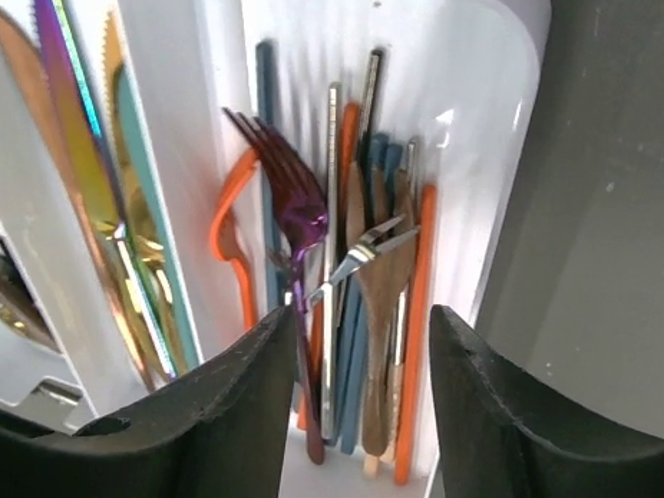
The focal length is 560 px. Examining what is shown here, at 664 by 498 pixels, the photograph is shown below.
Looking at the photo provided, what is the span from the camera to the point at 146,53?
15.4 cm

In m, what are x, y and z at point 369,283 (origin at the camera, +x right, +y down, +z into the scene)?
(0.014, 0.012, 0.201)

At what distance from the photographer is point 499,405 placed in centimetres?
8.2

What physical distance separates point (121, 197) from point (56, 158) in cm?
2.9

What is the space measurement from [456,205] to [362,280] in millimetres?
46

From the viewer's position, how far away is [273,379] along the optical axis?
0.10m

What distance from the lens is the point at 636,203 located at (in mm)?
156

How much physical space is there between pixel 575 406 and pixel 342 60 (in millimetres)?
115

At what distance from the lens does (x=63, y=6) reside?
0.18 meters

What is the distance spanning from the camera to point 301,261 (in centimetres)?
20.7

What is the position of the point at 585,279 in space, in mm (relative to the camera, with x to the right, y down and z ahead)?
(84, 10, 180)

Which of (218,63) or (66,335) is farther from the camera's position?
(66,335)

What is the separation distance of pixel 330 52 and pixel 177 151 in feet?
0.19

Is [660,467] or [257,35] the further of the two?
[257,35]

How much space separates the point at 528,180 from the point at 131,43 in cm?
11.7

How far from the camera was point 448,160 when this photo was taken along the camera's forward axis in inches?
6.62

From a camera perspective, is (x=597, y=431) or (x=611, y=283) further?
(x=611, y=283)

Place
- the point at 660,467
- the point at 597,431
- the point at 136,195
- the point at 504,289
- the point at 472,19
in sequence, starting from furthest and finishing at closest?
the point at 136,195
the point at 504,289
the point at 472,19
the point at 597,431
the point at 660,467

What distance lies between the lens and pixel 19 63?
0.20 metres

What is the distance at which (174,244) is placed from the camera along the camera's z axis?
7.57 inches

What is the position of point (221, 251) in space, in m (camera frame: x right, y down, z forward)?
(-0.040, 0.001, 0.207)

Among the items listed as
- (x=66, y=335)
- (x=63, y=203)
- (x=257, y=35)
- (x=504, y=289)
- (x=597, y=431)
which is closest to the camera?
(x=597, y=431)

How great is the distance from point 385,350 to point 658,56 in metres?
0.14
